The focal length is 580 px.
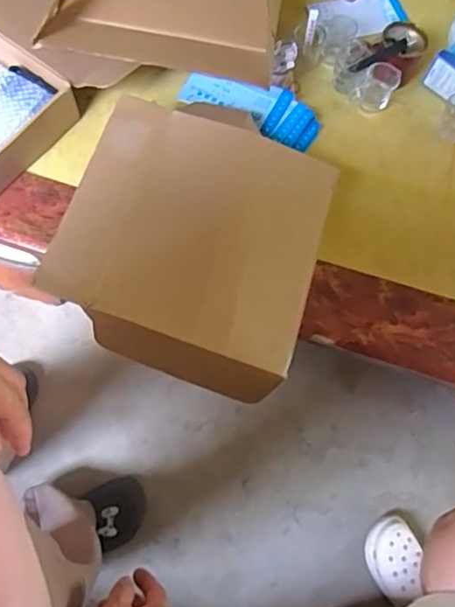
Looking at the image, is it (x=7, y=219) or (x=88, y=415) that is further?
(x=88, y=415)

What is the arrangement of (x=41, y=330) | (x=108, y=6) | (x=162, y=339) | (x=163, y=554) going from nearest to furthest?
(x=162, y=339)
(x=108, y=6)
(x=163, y=554)
(x=41, y=330)

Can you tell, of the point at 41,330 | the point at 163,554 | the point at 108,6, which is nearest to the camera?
the point at 108,6

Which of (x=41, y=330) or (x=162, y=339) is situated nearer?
(x=162, y=339)

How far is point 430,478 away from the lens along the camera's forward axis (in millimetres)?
1232

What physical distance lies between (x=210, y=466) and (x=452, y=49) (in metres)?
0.90

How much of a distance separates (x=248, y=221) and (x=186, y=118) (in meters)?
0.18

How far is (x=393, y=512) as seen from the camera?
1211 mm

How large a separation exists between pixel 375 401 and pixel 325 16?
30.61 inches

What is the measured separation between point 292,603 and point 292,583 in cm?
3.3

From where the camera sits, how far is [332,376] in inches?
50.05

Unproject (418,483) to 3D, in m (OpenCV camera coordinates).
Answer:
(0.379, 0.350, 1.230)

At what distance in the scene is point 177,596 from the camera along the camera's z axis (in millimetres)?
1134

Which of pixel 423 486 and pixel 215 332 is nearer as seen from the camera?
pixel 215 332

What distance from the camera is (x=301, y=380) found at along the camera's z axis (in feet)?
4.16

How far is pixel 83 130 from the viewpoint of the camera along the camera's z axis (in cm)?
91.5

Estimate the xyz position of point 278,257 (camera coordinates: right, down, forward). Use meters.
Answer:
(0.065, -0.061, 0.740)

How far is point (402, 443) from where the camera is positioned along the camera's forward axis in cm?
125.0

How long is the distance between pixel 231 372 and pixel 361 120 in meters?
0.49

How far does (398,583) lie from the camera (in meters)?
1.12

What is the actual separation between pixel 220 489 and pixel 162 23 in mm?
882

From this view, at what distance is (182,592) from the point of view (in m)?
1.14

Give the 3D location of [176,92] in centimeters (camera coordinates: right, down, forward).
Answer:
(-8.6, -35.6, 92.6)
